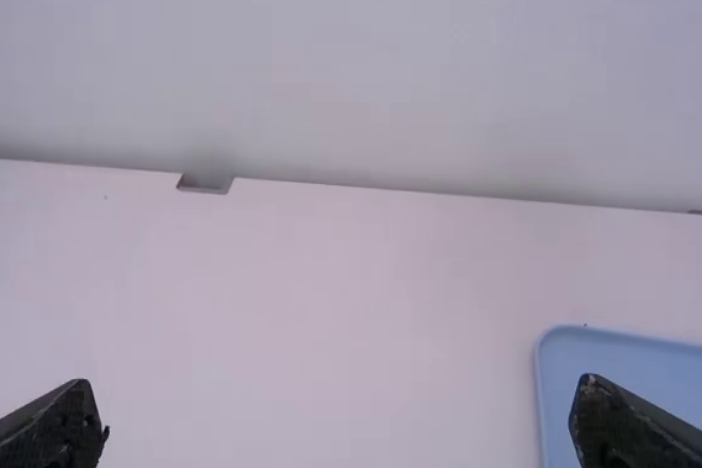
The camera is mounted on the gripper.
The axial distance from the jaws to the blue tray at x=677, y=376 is 24 centimetres.
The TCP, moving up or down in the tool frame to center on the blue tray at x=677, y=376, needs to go 21 centimetres down.
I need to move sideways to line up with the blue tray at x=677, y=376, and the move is 29 centimetres to the right.
